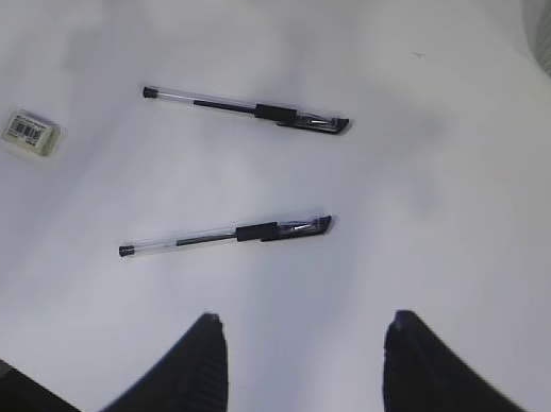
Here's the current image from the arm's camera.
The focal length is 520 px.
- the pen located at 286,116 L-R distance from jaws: 0.7 cm to the left
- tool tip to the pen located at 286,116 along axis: 27.5 cm
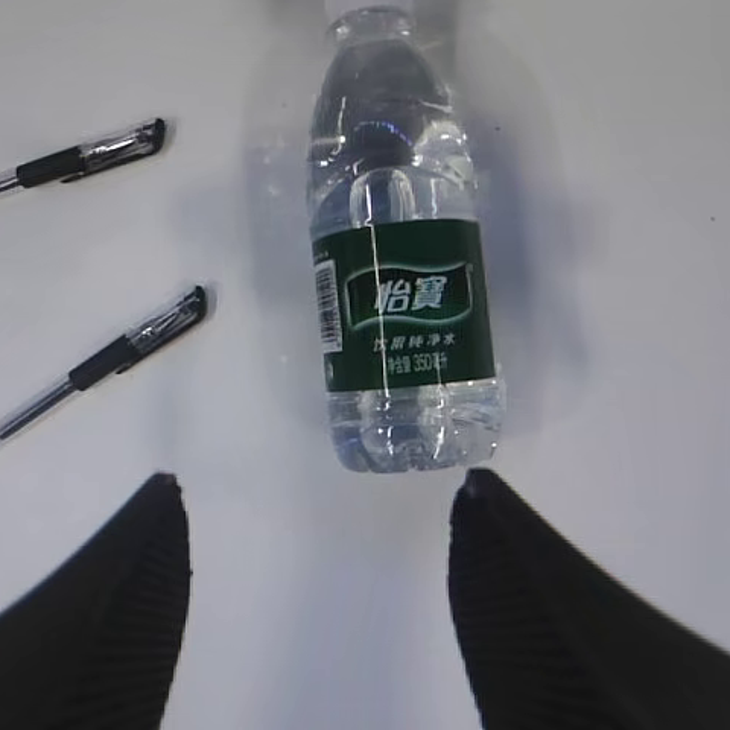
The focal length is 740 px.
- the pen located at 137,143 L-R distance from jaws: 6.9 cm to the left
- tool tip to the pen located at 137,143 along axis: 22.0 cm
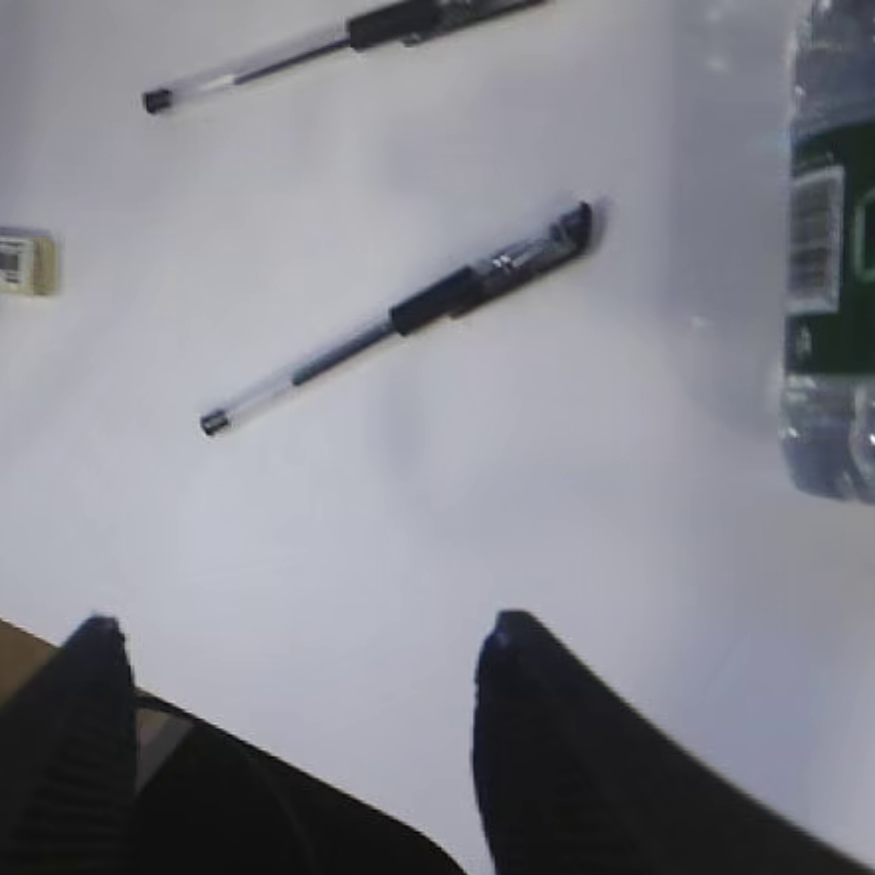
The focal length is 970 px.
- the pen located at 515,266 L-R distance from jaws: 6.9 cm to the right
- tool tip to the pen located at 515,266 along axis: 18.6 cm
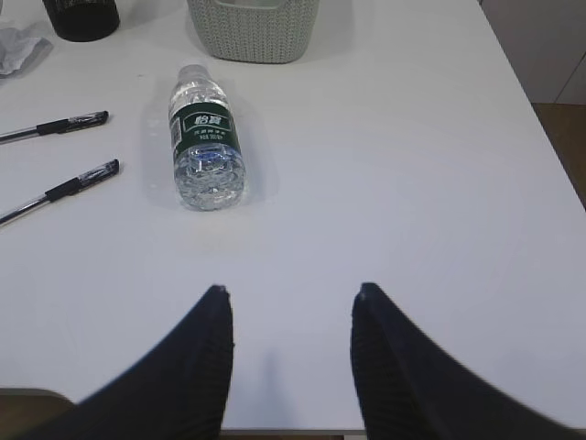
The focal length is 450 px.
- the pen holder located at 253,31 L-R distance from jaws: 3.3 cm to the left
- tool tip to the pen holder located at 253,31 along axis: 42.9 cm
